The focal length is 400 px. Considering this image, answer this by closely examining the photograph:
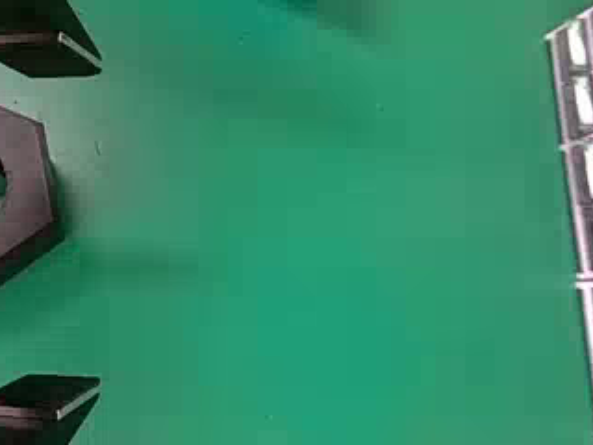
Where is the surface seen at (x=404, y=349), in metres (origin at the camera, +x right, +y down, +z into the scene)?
(0.087, 0.102, 0.321)

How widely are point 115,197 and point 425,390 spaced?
27.4 cm

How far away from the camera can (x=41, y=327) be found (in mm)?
211

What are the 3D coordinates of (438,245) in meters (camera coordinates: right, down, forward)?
(0.128, 0.021, 0.361)

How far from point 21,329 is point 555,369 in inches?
18.18

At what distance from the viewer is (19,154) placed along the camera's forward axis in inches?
6.99

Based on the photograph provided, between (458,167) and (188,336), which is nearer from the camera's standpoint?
(188,336)

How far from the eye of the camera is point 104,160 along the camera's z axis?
0.798 feet

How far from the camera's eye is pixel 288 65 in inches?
12.73

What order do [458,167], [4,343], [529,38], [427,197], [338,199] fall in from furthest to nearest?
[529,38], [458,167], [427,197], [338,199], [4,343]

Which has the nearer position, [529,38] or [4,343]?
[4,343]

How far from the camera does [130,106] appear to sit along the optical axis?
257mm

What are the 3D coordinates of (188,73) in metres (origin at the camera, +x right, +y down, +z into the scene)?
(-0.076, -0.105, 0.281)

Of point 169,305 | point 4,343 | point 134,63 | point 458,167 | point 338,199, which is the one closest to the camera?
point 4,343

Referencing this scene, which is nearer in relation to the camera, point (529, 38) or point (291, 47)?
point (291, 47)

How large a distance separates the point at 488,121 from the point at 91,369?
432 millimetres

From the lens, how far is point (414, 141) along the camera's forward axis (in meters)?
0.373

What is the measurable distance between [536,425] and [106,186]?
0.426 metres

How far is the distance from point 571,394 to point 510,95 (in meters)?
0.332

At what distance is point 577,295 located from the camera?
0.447 meters

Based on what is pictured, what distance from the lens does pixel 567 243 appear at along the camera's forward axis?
458 millimetres

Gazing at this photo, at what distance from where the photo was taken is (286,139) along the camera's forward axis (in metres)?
0.307

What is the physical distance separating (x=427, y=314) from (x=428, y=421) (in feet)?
0.278
